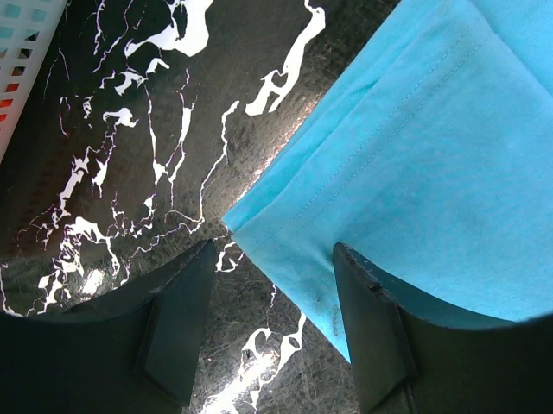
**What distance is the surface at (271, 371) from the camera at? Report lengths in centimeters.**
Around 18.5 cm

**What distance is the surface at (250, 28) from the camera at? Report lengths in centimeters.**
Around 14.6 cm

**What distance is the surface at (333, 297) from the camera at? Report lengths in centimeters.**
Around 15.8 cm

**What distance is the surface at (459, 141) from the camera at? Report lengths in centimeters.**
Around 12.6 cm

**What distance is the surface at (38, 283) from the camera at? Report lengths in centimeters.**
Around 24.1 cm

